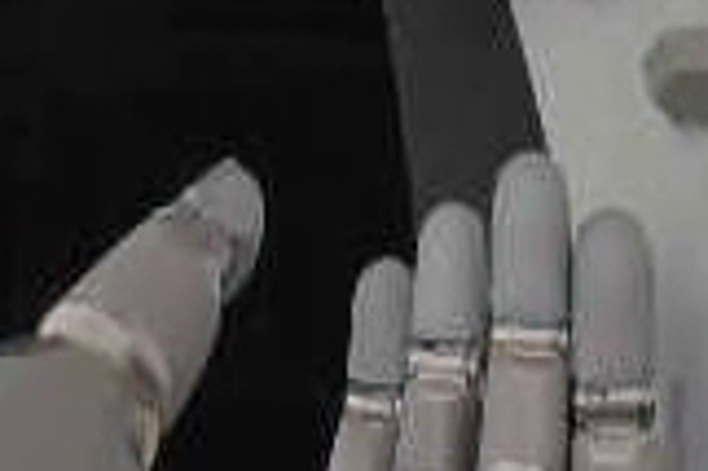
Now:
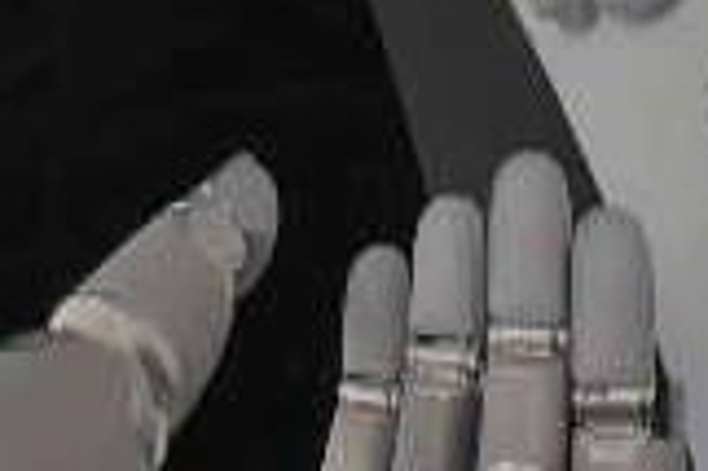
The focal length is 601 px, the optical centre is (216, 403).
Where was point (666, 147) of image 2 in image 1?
[610, 118]
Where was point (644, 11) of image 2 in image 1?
out of view
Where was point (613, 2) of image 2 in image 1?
out of view
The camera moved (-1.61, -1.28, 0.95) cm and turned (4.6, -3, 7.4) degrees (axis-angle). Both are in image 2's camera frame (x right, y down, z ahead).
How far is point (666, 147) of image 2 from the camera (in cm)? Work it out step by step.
Same point in image 1: (610, 118)
Lens distortion: too large to triangulate
Depth by eye ≈ 15.5 cm
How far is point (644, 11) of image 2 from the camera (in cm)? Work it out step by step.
Same point in image 1: out of view, so can't triangulate
Depth by eye ≈ 14.2 cm
